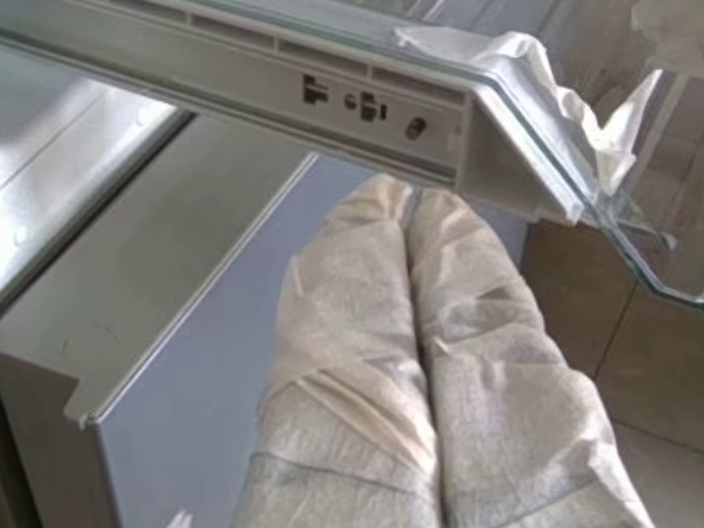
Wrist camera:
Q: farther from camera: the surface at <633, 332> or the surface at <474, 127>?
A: the surface at <633, 332>
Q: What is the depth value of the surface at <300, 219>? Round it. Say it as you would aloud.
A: forty-six centimetres
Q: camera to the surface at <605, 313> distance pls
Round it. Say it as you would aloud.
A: one hundred forty-three centimetres
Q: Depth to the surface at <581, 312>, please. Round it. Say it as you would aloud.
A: one hundred forty-three centimetres
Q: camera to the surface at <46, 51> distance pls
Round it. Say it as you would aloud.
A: thirty-six centimetres
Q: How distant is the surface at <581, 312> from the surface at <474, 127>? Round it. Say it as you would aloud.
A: one hundred sixteen centimetres
